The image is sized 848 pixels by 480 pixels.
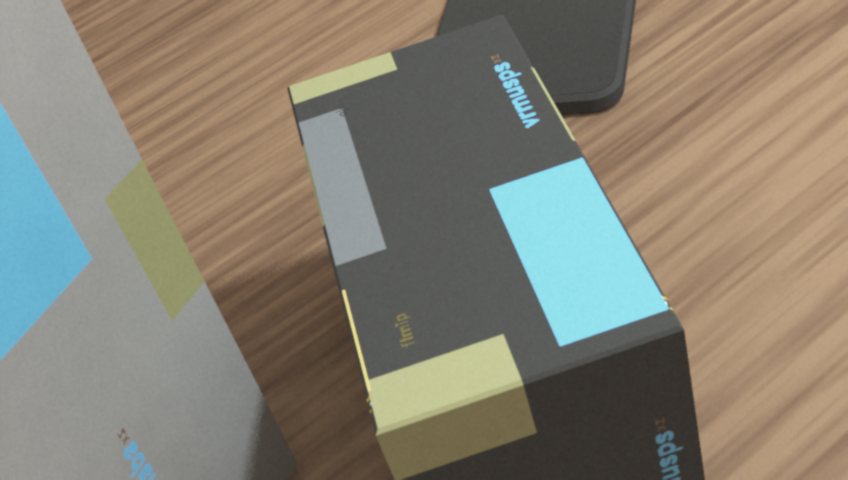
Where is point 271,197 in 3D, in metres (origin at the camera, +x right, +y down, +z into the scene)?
(-0.052, -0.015, 0.405)

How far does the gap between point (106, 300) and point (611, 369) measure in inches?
4.07

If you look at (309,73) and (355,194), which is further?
(309,73)

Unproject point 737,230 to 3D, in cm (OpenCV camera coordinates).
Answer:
(9.0, -0.3, 34.0)

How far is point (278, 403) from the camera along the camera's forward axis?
33.4 cm

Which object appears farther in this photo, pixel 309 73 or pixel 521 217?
pixel 309 73

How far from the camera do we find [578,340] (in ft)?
0.756

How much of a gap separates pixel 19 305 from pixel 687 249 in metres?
0.191

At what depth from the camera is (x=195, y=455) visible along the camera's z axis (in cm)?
27.7

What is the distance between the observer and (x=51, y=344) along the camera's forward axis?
23.2cm

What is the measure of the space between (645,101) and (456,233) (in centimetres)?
15.4

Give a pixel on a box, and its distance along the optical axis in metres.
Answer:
(490, 274), 0.250 metres

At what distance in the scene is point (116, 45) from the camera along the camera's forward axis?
51.0cm

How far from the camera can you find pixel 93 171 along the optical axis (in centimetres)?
23.5

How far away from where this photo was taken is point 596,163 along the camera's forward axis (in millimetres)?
377

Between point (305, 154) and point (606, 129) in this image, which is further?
point (606, 129)

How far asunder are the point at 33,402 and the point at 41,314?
17mm

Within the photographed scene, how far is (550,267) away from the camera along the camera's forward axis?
0.247m
